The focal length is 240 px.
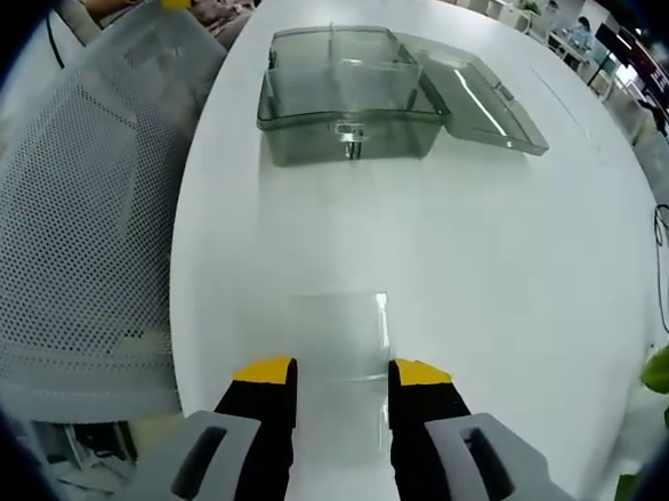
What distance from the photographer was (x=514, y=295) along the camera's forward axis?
128 millimetres

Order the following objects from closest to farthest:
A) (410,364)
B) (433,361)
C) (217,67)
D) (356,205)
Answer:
1. (410,364)
2. (433,361)
3. (356,205)
4. (217,67)

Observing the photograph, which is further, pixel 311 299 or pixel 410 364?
pixel 311 299

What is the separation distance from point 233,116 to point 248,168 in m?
0.071

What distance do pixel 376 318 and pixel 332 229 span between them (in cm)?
5.7

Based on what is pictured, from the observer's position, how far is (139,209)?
0.464ft

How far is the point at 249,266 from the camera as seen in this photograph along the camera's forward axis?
13.7 centimetres

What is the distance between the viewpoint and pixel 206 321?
126 millimetres

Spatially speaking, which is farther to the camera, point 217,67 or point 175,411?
point 217,67

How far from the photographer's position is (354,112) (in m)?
0.116

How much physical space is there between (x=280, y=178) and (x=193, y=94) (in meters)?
0.204

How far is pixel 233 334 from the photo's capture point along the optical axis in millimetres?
124

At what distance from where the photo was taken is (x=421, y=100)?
14.6cm

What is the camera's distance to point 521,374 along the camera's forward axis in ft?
0.361

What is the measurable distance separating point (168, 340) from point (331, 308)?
0.113 m

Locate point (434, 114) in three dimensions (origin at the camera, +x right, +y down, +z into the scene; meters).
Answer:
(0.058, -0.080, 0.117)

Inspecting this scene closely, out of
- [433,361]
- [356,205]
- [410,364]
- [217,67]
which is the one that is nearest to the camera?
[410,364]

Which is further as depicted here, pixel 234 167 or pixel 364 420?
pixel 234 167

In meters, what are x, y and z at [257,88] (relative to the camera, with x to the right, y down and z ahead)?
(-0.079, -0.162, 0.194)

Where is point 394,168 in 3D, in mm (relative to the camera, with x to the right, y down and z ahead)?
(41, -57, 158)

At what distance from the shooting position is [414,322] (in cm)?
12.6

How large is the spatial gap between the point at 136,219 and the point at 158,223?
0.066 feet

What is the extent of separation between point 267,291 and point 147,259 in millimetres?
100
